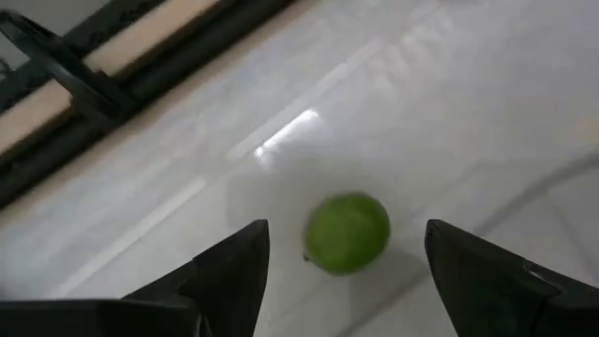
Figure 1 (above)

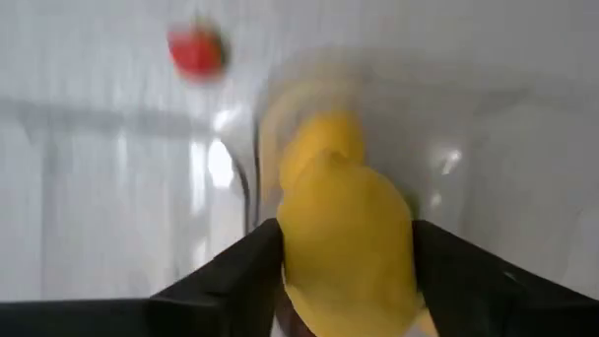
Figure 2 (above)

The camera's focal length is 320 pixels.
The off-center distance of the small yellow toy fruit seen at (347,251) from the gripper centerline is 2 mm left.
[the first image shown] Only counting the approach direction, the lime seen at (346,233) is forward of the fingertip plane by 61 mm.
